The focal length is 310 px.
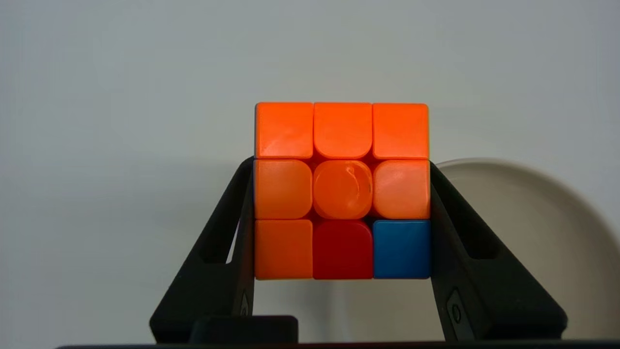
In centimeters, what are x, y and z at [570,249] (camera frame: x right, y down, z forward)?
(19.7, 5.5, 23.8)

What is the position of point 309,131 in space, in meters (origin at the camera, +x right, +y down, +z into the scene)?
(-0.002, -0.016, 0.106)

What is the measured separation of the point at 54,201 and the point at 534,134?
40.3cm

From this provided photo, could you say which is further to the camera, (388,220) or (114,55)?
(114,55)

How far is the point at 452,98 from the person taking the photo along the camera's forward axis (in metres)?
0.259

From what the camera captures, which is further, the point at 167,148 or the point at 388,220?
the point at 167,148

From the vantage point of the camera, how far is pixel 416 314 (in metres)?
0.242

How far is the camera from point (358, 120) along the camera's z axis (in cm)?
10.6

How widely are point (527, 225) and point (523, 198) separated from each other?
0.021m

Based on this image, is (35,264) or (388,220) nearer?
(388,220)

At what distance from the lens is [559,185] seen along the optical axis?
0.219m

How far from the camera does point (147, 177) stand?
259 mm

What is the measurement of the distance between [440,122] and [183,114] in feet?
0.705

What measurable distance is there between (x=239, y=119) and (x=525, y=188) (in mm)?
232

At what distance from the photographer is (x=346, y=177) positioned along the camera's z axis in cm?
10.4

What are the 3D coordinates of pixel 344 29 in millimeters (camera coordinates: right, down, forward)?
(26, -127, 266)

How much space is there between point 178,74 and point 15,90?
0.142 m

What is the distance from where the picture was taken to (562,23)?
0.263 meters

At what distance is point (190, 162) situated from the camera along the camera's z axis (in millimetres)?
260

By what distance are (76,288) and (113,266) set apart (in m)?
0.035

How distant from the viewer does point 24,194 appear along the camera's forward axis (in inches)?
10.25
